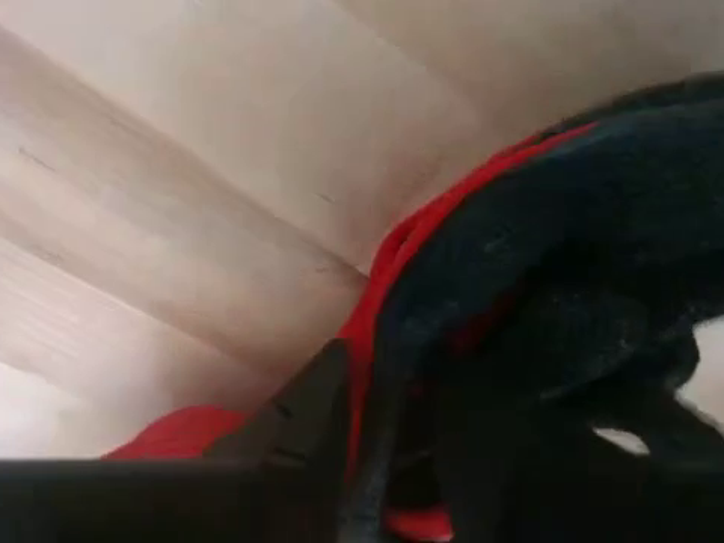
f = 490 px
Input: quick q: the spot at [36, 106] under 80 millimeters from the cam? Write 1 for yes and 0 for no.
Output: 0
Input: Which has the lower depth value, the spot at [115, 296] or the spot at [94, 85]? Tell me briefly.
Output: The spot at [94, 85] is nearer.
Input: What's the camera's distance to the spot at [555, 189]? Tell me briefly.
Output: It's about 79 millimeters away.
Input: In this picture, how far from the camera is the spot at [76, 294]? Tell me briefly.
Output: 129 millimeters from the camera.
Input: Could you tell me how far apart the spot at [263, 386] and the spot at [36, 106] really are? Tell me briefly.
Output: The distance is about 92 millimeters.
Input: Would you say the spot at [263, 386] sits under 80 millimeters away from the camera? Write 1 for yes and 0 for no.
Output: 0
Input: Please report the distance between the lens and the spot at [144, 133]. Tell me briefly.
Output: It's 104 millimeters away.
